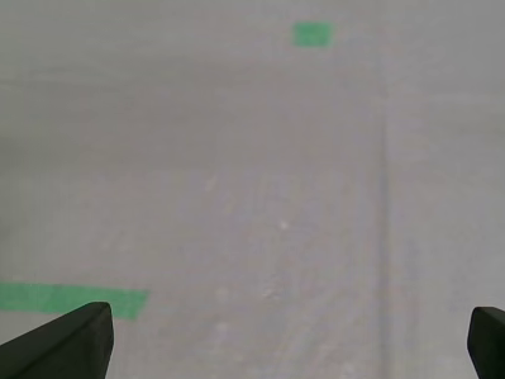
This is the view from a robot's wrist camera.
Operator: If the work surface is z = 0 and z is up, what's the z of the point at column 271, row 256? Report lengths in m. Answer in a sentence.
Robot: It's 0.000m up.
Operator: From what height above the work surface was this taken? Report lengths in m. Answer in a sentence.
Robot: The camera is at 0.330m.
